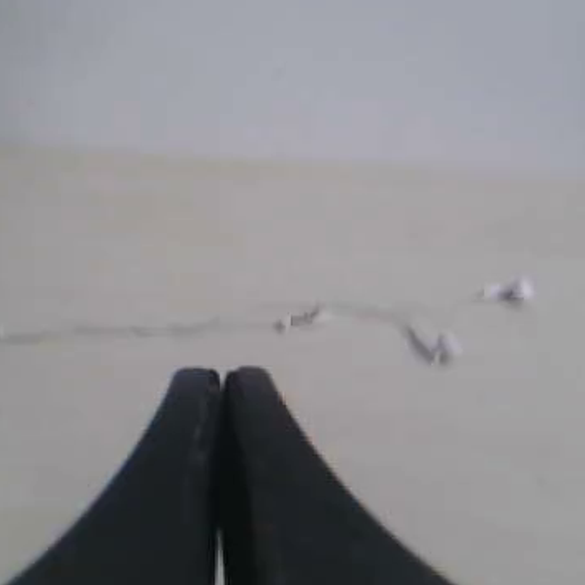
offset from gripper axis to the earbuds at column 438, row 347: Right 13.8 cm, down 18.3 cm.
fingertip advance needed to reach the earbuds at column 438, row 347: 32.8 cm.
